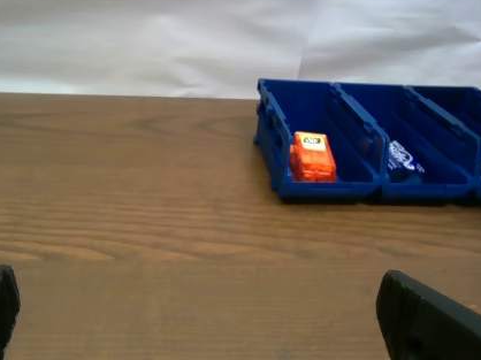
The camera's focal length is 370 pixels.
How far sideways must you move the gripper to be aligned with the blue three-compartment tray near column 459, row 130? Answer: 26.4 centimetres to the right.
how far ahead along the gripper direction is the orange candy Answer: 28.8 centimetres.
Tool tip moves 60 centimetres along its heading. Still short of the blue three-compartment tray afterwards? Yes or no? Answer: No.
left or right of the jaws: the orange candy Answer: Right.
